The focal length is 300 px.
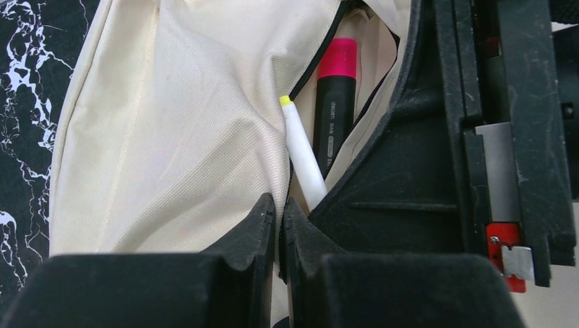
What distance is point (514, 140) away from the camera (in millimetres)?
81

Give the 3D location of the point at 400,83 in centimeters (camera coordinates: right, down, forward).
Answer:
(4.1, -3.0, 11.2)

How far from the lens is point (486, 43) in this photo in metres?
0.10

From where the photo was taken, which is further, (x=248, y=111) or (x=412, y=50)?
(x=248, y=111)

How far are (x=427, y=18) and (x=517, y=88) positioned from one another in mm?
43

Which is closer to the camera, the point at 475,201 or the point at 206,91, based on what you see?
the point at 475,201

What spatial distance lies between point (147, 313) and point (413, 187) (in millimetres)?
107

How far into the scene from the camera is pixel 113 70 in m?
0.21

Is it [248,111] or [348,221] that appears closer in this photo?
[348,221]

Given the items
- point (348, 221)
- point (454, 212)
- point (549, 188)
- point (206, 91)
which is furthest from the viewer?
point (206, 91)

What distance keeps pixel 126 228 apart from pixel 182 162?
5.6cm

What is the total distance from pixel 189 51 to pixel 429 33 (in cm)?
14.4

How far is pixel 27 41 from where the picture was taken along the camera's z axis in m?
0.33

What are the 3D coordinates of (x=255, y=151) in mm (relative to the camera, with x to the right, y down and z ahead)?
(-18, -7, 154)

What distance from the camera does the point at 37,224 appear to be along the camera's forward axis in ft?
0.98

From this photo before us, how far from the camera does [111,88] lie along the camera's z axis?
21.0cm

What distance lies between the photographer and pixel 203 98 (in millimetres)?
178

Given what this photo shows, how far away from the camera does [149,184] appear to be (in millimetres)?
187

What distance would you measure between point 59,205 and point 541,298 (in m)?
0.31

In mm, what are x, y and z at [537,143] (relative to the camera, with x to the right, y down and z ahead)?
(64, -5, 78)

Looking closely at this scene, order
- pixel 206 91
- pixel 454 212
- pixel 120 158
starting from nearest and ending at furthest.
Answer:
pixel 454 212
pixel 206 91
pixel 120 158

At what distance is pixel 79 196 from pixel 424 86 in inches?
8.27

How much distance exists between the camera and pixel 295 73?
18.5 cm
